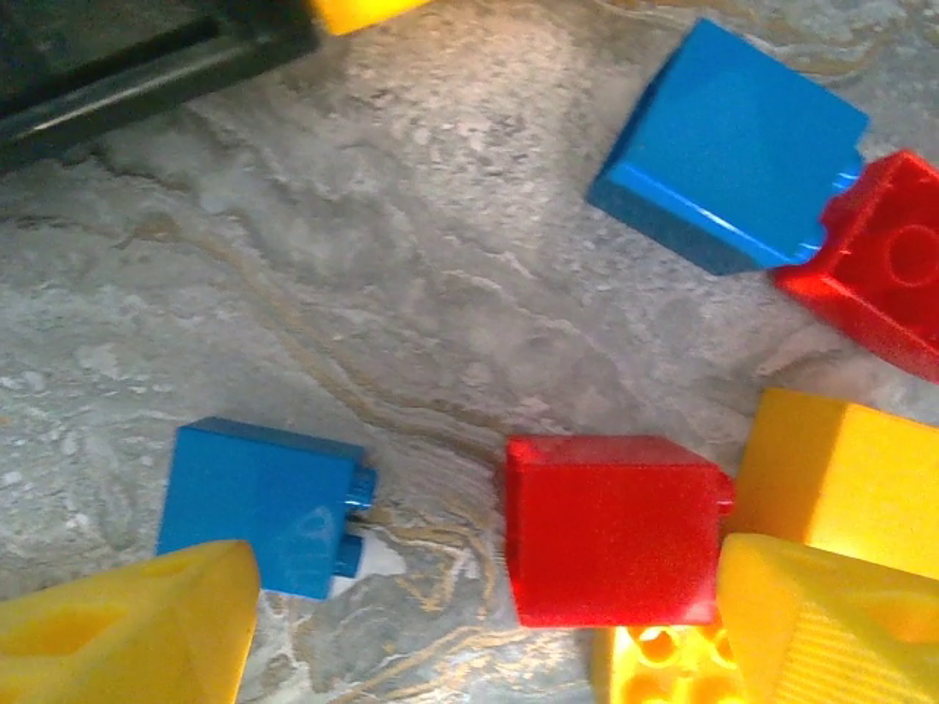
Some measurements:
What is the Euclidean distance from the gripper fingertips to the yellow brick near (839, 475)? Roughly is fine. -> About 7 centimeters.
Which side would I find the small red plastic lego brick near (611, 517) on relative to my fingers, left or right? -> Right.
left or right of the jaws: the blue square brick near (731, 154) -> Right.
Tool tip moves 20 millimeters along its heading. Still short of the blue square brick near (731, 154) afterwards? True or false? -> True.
